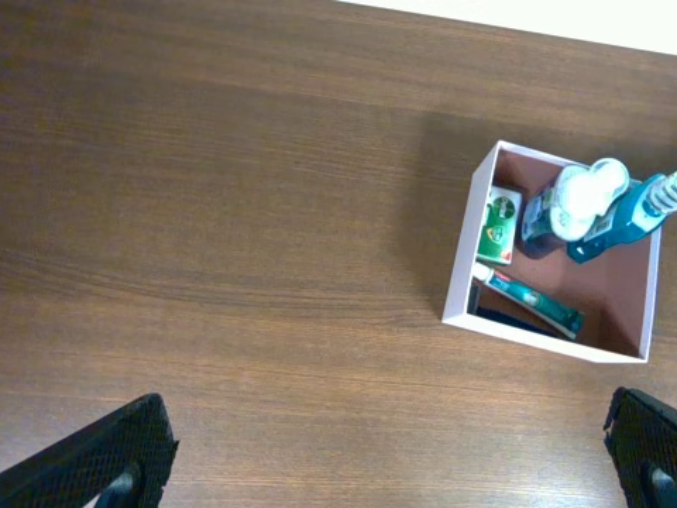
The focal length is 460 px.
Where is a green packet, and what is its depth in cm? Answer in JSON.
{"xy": [502, 203], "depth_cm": 53.6}
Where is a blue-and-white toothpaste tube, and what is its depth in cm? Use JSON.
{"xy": [562, 316], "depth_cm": 53.2}
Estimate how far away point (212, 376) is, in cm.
48.1
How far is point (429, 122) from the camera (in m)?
0.58
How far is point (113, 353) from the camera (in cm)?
47.5
